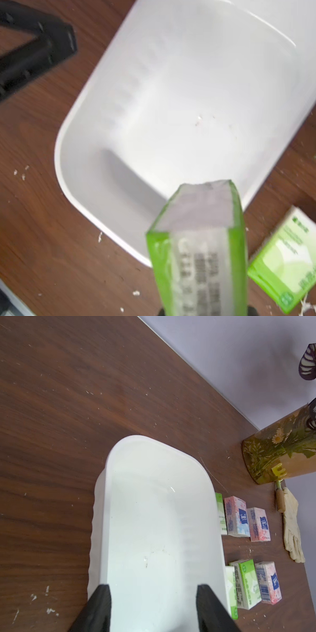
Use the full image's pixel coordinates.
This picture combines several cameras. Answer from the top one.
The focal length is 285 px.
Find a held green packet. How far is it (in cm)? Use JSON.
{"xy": [194, 258], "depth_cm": 7.1}
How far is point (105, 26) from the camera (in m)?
0.32
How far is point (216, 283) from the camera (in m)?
0.07
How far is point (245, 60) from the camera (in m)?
0.29
